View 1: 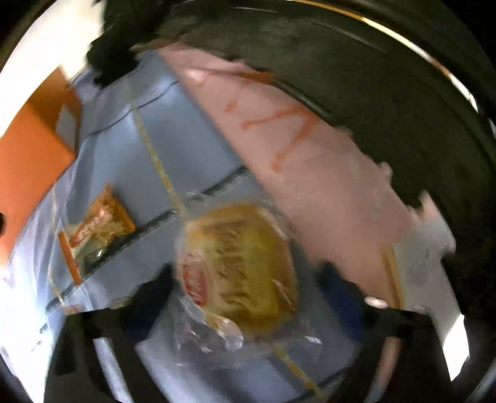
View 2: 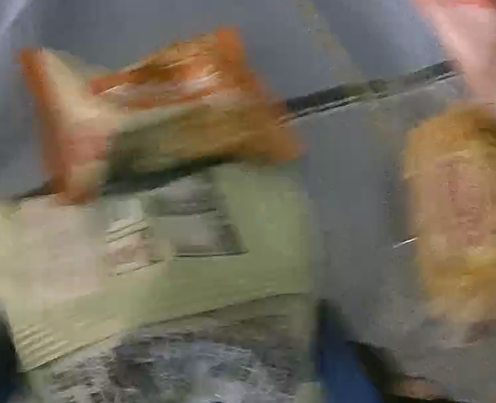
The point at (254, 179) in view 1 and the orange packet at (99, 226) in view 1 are 14.6 cm apart.
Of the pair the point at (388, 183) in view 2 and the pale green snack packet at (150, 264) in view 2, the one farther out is the point at (388, 183) in view 2.
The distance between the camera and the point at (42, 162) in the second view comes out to 13.5 cm.
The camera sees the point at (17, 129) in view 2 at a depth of 13.9 cm.
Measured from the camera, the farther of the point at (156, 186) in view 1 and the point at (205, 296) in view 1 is the point at (156, 186) in view 1.
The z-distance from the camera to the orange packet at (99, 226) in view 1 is 13.3 cm.
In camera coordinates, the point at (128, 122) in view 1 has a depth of 18.9 cm.
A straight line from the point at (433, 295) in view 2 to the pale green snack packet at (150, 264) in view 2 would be 10.7 cm long.
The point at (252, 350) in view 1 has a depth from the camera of 10.5 cm.
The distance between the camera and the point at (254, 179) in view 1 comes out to 15.3 cm.
